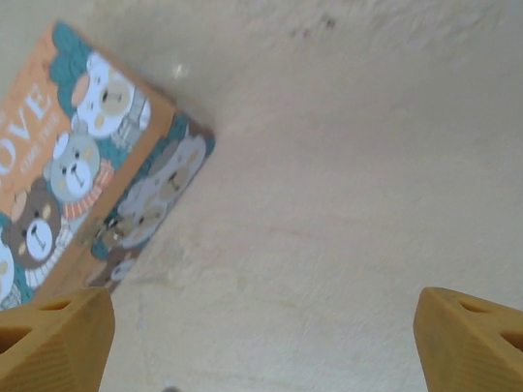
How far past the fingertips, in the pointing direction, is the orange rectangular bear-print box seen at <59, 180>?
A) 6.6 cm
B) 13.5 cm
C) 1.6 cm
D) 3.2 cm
B
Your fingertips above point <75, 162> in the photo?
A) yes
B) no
B
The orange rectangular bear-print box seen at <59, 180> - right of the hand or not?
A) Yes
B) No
B
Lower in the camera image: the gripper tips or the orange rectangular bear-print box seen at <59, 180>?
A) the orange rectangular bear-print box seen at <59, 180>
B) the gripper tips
B
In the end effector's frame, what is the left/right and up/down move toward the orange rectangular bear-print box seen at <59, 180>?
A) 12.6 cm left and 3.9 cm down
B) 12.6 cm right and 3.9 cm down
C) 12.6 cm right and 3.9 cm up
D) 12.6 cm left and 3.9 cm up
A
